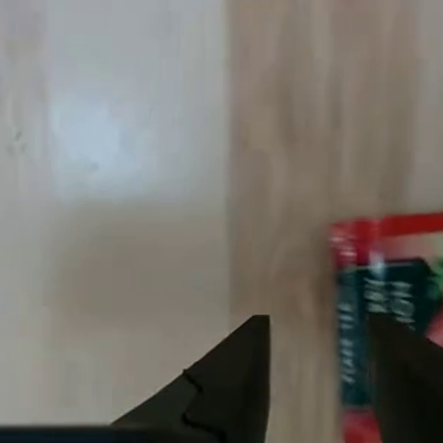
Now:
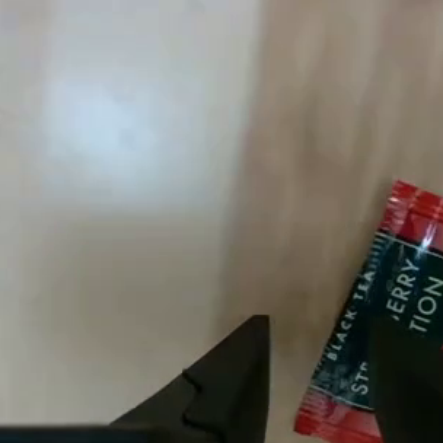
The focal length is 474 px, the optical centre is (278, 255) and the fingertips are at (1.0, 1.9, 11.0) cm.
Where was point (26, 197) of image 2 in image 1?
[42, 203]
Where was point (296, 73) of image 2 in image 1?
[266, 69]
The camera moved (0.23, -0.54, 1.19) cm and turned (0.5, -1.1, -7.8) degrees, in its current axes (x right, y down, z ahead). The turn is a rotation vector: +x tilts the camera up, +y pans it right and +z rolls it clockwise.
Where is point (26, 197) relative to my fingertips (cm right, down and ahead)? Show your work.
In image 1: (42, 203)
Lens distortion: small
Without the rotation = (42, 203) rotated by (-0.5, 1.1, 7.8) degrees = (62, 177)
Shift in x = 62 − 26 = 36 px
Pixels from centre = 62 − 278 = -216 px
Depth = (focal length × move right − pixels from centre × move ahead) ÷ shift = (474 × 0.23 − (-216) × 1.19) ÷ 36 = (109.02 − (-257.04)) ÷ 36 = 366.06 ÷ 36 = 10.2 cm
Right of the camera = (x − centre x) × depth ÷ focal length = (26 − 278) × 10.2 ÷ 474 = -5.4 cm
Down from the camera = (y − centre y) × depth ÷ focal length = (197 − 255) × 10.2 ÷ 474 = -1.2 cm
From the fingertips = (right, down, depth) − fingertips = (-5.4, -1.2, 10.2) − (1.0, 1.9, 11.0) = (-6.4, -3.1, -0.8) cm
If I closed now, would that point be between the fingertips? no
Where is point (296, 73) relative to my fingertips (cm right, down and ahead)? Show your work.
In image 1: (266, 69)
Lens distortion: small
Without the rotation = (266, 69) rotated by (-0.5, 1.1, 7.8) degrees = (300, 74)
Shift in x = 300 − 296 = 4 px, too small to triangulate
Depth by eye ≈ 10.1 cm
Right of the camera = (x − centre x) × depth ÷ focal length = (296 − 278) × 10.1 ÷ 474 = 0.4 cm
Down from the camera = (y − centre y) × depth ÷ focal length = (73 − 255) × 10.1 ÷ 474 = -3.9 cm
From the fingertips = (right, down, depth) − fingertips = (0.4, -3.9, 10.1) − (1.0, 1.9, 11.0) = (-0.6, -5.8, -0.9) cm
If I closed now, would that point be between the fingertips? no
